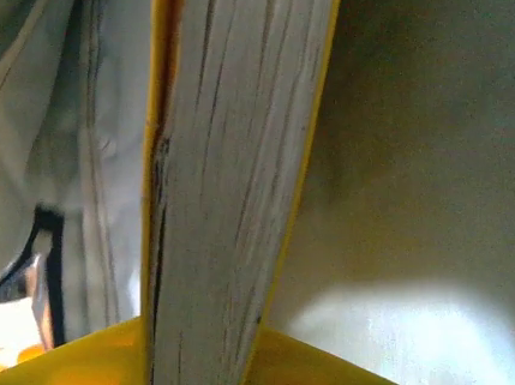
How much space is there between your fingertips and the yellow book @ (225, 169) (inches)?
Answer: About 1.9 inches
